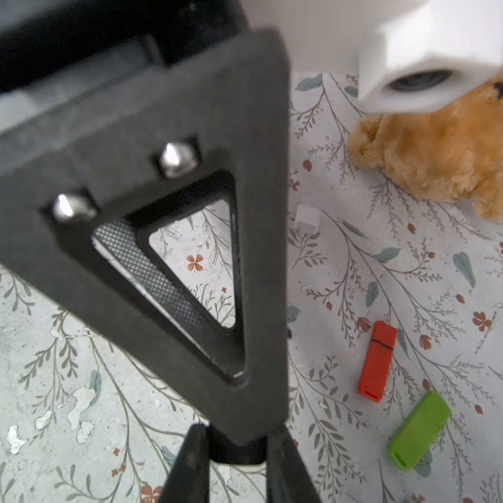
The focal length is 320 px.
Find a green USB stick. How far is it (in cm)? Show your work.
Location: (415, 435)
Endpoints: (394, 463), (444, 400)
Size in pixels = sqrt((444 - 394)^2 + (463 - 400)^2) = 80 px
Physical size: about 5.9 cm
Distance from the camera = focal length * physical size / size in pixels = 320 * 5.9 / 80 = 23.6 cm
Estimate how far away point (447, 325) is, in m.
0.267
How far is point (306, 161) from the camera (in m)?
0.302
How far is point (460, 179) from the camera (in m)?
0.246
